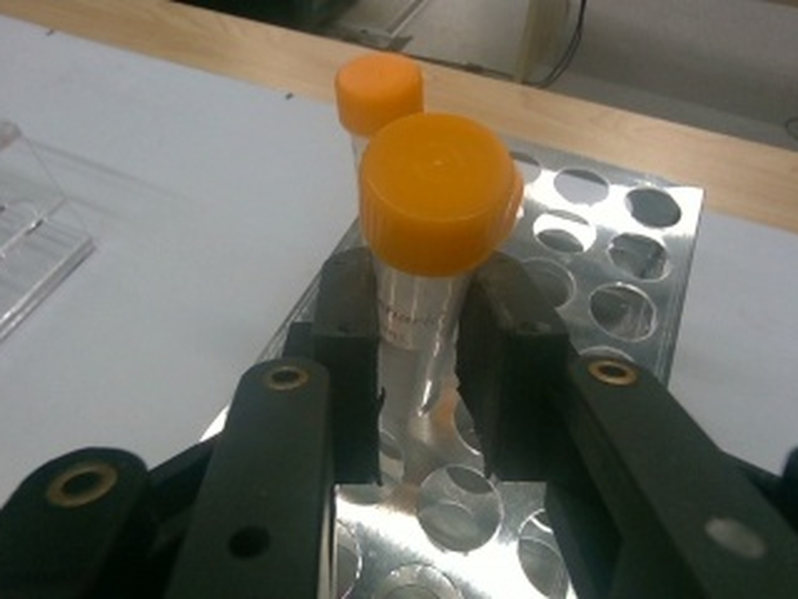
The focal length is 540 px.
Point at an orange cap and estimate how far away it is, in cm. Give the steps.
Position in the image: (440, 175)
Edges: (441, 116), (441, 275)
Size in the image = 275 − 116 = 159 px
True size ≈ 2.0 cm
Distance = focal length × true size / size in the image = 540 × 2.0 / 159 = 6.8 cm
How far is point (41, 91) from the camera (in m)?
0.347
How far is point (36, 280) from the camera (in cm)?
25.2
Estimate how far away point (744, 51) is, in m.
1.670
